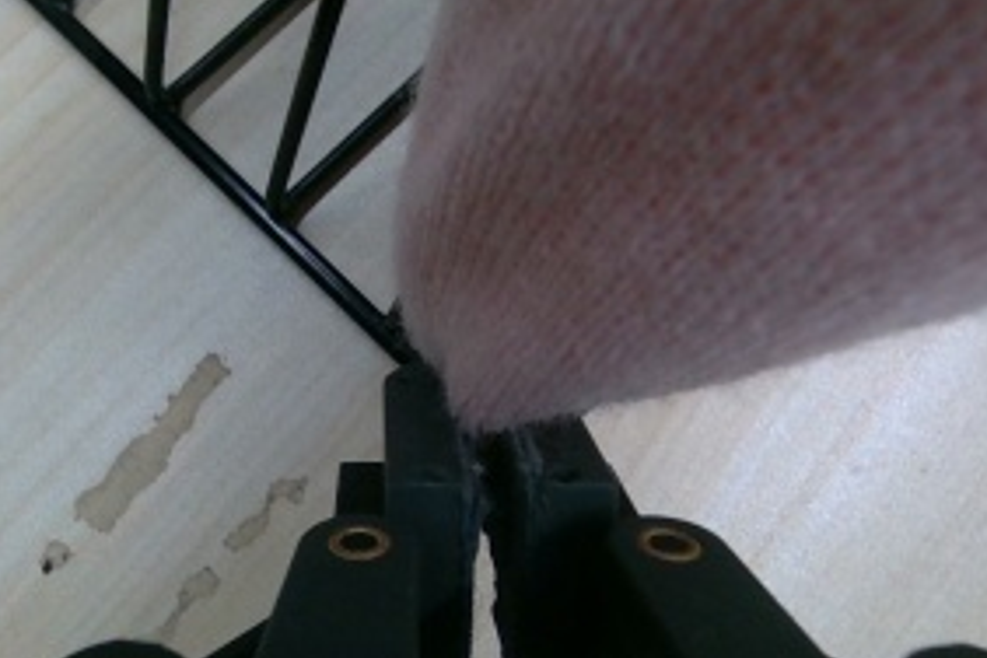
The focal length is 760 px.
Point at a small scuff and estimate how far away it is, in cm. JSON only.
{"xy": [138, 467], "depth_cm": 14.3}
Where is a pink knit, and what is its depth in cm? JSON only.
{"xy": [768, 155], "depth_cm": 4.8}
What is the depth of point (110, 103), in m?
0.153
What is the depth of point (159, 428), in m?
0.144
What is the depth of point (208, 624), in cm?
13.9
